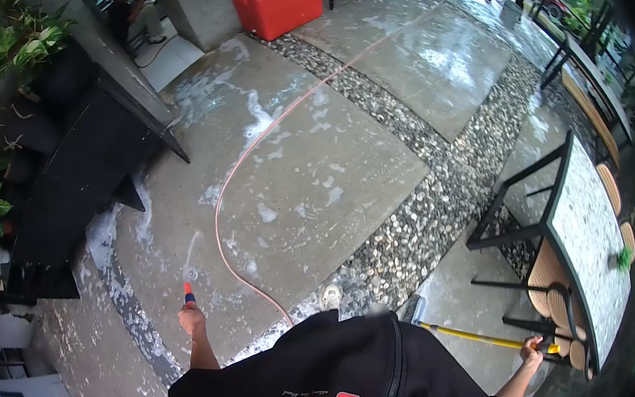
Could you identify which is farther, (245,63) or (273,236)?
(245,63)

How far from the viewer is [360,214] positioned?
133.9 cm

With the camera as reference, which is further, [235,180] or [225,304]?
[235,180]

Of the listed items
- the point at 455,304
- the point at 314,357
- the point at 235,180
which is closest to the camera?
the point at 314,357

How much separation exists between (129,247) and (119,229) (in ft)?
0.677

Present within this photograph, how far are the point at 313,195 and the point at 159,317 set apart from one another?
4.271 ft

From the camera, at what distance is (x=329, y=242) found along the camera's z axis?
1.296 meters

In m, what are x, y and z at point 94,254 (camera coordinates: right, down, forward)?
(-1.898, 0.457, 1.384)

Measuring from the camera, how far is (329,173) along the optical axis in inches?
55.55

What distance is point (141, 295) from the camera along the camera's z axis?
1.266 m

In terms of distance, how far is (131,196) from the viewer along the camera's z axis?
4.838 ft

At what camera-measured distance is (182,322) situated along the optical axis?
0.466 meters

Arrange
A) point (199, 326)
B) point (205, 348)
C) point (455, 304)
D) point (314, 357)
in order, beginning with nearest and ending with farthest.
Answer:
point (314, 357)
point (205, 348)
point (199, 326)
point (455, 304)

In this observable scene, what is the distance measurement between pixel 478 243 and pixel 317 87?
149.0 centimetres

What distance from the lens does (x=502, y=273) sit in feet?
3.857

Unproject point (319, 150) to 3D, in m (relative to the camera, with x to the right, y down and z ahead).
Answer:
(0.016, -0.294, 1.461)

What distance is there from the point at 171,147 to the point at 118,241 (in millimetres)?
862

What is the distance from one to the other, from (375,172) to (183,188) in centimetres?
122.7

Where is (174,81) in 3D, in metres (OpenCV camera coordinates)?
(-1.283, -1.094, 1.762)

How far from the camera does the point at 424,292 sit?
119.2cm

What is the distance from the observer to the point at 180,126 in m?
1.596

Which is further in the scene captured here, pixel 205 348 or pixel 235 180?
pixel 235 180

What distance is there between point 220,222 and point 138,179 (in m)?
0.856
